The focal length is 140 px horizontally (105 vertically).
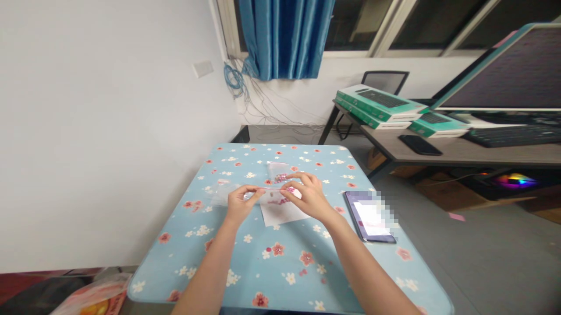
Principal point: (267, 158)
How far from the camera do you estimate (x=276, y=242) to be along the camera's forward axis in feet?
1.074

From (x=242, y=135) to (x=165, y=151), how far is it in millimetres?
861

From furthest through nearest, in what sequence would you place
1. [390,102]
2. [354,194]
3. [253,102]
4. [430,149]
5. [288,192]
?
[253,102]
[390,102]
[430,149]
[354,194]
[288,192]

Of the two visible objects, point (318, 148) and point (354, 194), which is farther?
point (318, 148)

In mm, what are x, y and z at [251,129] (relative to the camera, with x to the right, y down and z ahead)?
(-231, -547, 1989)

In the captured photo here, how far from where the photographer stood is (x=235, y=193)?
305 mm

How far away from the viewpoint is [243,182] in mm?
471

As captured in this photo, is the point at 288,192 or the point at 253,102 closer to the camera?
the point at 288,192

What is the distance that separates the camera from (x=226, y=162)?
554mm

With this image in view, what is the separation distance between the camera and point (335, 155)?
58.7cm

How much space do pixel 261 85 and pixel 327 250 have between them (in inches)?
77.41

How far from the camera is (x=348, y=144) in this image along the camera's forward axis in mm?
1714

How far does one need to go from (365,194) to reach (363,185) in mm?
45

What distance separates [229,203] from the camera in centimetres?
30.4

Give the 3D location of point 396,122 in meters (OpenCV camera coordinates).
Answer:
(0.564, -0.213, 0.614)

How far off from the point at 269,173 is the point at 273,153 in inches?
5.48

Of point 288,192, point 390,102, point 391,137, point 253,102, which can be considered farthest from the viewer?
point 253,102

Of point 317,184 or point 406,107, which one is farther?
point 406,107

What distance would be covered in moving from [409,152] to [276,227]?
56.0 centimetres

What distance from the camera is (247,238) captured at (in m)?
0.336

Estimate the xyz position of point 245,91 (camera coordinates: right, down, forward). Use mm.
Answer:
(-257, -1037, 1629)

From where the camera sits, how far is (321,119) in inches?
84.17

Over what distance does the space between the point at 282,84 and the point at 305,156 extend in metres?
1.548
